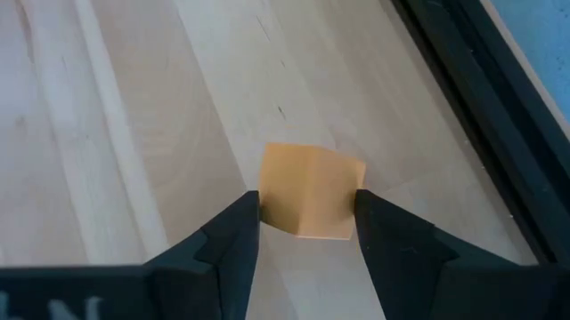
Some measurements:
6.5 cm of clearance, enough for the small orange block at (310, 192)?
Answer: Yes
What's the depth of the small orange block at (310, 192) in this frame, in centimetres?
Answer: I'd estimate 9.9 cm.
